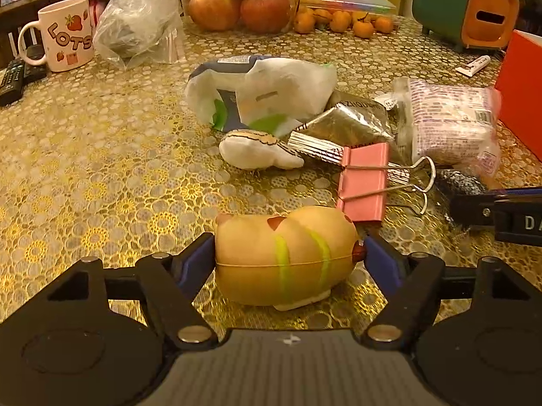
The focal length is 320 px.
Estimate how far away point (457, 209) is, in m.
0.183
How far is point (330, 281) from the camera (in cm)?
13.2
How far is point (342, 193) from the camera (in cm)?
20.7
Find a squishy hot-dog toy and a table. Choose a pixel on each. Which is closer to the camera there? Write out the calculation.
Squishy hot-dog toy: pixel (287, 256), depth ≈ 12.5 cm
Table: pixel (78, 176), depth ≈ 22.2 cm
Depths: 12.5 < 22.2
Answer: squishy hot-dog toy
